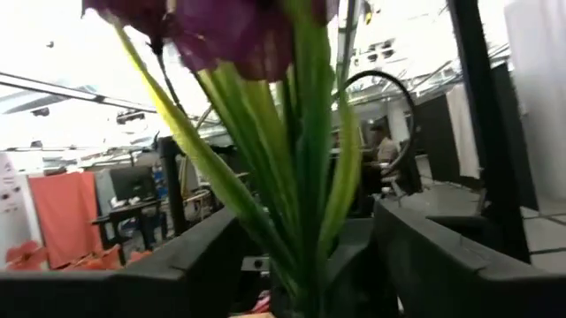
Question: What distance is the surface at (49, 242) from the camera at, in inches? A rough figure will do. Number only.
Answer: 177

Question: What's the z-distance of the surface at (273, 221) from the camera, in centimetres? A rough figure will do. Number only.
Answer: 9

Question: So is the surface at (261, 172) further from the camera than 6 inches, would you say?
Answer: No

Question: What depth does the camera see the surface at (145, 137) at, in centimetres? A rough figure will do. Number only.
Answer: 497

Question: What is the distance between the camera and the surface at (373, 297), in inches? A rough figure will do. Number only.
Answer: 6

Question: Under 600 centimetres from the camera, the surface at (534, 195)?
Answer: Yes

